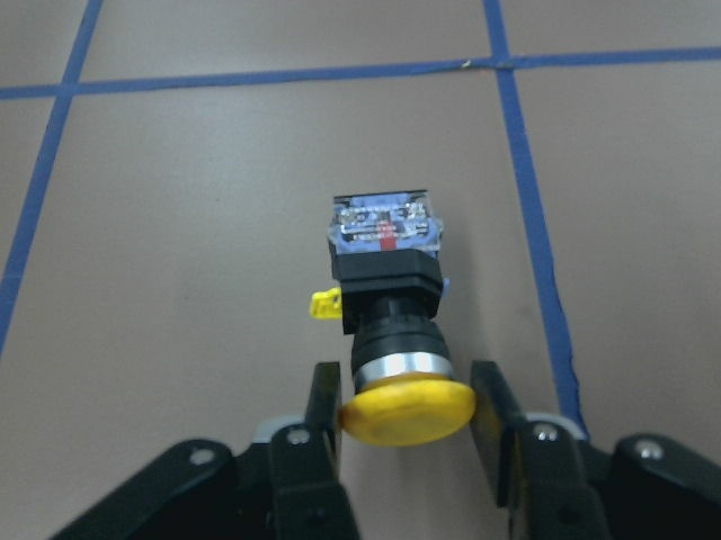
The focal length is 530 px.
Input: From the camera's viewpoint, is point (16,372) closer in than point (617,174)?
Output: yep
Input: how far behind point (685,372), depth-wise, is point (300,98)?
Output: approximately 7.3 centimeters
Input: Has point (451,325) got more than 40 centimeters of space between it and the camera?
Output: nope
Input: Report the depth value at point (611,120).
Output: approximately 26.7 centimeters
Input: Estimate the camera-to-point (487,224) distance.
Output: approximately 24.1 centimeters
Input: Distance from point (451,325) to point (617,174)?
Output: approximately 11.3 centimeters
